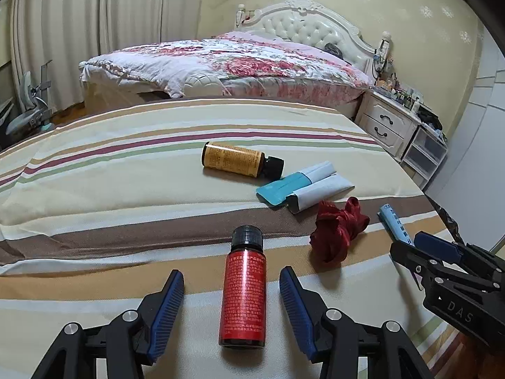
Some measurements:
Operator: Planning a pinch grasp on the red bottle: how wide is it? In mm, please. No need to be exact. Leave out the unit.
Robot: 23
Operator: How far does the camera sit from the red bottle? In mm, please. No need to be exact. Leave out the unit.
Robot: 101
